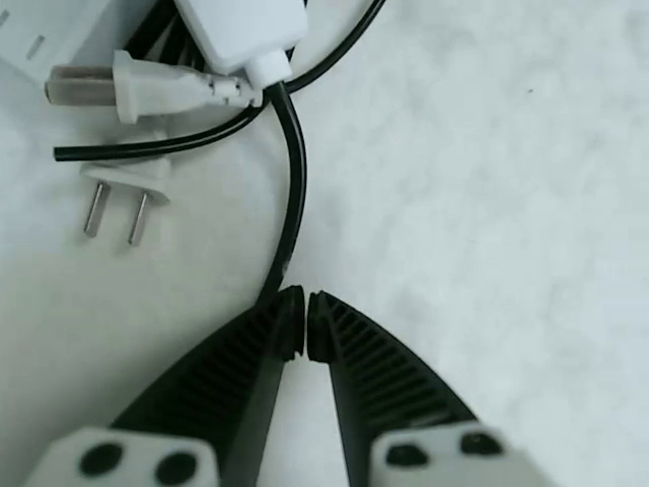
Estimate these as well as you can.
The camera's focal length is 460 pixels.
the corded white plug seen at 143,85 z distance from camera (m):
0.12
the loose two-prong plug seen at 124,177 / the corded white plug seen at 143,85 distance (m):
0.03
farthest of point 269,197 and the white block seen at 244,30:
point 269,197
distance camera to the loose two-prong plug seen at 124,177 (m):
0.13
